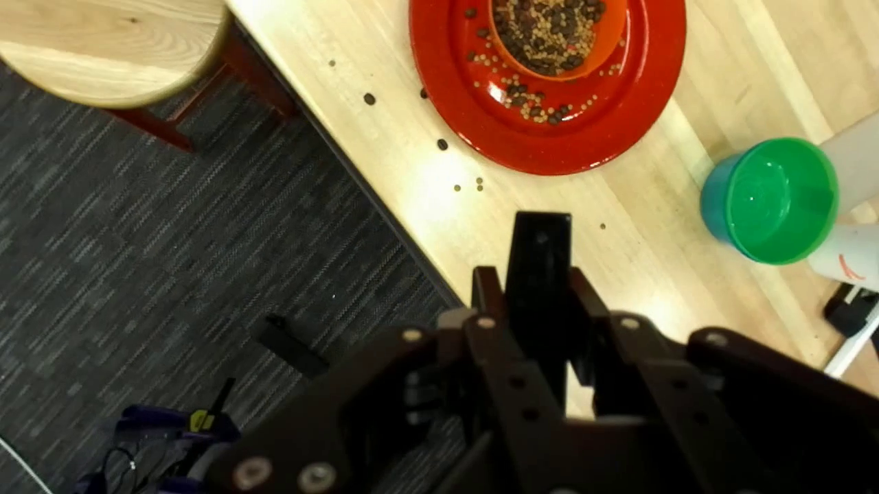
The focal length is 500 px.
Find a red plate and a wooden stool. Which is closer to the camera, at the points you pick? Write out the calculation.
Red plate: pixel (566, 148), depth: about 46.7 cm
Wooden stool: pixel (114, 53), depth: about 69.2 cm
Depths: 46.7 < 69.2
Answer: red plate
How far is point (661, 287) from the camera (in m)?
0.519
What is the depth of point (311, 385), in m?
0.101
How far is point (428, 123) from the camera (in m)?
0.459
